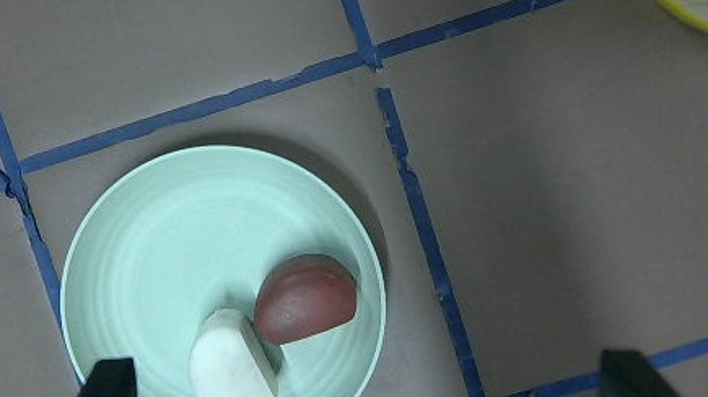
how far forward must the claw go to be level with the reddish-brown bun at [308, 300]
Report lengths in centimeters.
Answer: Approximately 27.8 centimeters
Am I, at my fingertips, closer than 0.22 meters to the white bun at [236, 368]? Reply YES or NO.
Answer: NO
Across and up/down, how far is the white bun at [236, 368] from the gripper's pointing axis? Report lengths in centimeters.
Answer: 5.5 centimeters to the left, 13.2 centimeters down
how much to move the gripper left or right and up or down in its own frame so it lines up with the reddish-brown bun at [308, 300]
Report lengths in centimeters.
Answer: 1.2 centimeters to the left, 9.0 centimeters down
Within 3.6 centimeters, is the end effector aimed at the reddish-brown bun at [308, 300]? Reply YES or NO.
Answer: NO
